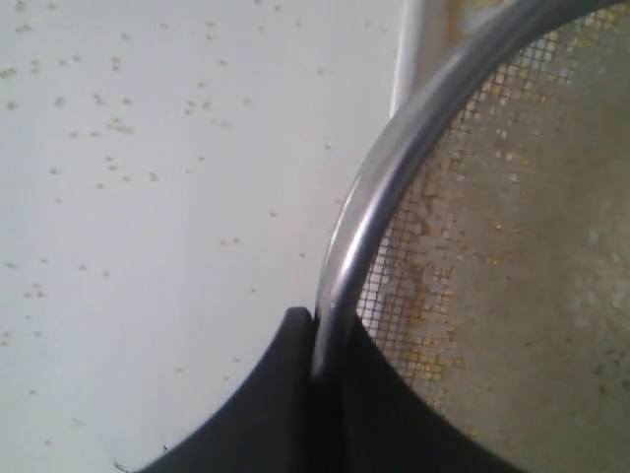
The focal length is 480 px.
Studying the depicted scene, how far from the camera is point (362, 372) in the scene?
0.085m

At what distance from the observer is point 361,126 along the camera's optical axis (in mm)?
184

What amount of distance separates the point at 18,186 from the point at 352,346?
5.53 inches

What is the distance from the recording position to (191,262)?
0.606 ft

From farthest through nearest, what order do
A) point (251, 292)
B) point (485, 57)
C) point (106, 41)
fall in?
point (251, 292), point (106, 41), point (485, 57)

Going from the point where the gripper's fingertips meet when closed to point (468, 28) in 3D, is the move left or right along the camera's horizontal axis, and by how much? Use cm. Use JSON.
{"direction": "right", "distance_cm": 5.5}

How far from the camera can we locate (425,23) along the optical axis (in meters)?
0.174

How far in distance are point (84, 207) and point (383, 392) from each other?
0.455 feet

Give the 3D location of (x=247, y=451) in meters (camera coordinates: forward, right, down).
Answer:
(0.063, -0.008, 0.031)

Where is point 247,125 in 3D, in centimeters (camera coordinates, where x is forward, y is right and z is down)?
(17.9, -2.4, -3.3)

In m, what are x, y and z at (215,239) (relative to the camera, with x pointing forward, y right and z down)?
(0.184, -0.037, 0.010)

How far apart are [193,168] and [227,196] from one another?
0.016 m

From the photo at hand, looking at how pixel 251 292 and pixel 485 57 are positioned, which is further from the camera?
pixel 251 292

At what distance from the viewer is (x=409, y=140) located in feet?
0.282

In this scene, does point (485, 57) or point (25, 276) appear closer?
point (485, 57)

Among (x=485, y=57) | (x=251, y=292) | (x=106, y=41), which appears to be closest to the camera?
(x=485, y=57)

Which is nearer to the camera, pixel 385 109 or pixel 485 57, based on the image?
pixel 485 57

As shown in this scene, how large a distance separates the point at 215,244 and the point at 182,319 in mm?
32

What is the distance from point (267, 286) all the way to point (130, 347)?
0.186ft

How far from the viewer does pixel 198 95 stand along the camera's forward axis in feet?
0.573

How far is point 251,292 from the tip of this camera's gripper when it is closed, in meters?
0.075

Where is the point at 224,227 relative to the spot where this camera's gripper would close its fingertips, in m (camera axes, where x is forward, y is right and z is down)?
(0.065, -0.035, -0.027)

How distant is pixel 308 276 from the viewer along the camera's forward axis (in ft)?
0.629

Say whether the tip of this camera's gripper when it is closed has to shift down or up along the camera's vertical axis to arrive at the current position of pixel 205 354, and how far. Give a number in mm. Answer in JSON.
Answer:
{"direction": "down", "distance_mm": 23}

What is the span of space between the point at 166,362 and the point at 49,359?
0.042 meters

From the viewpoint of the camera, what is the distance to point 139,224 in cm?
18.0

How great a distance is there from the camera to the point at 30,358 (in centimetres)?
18.3
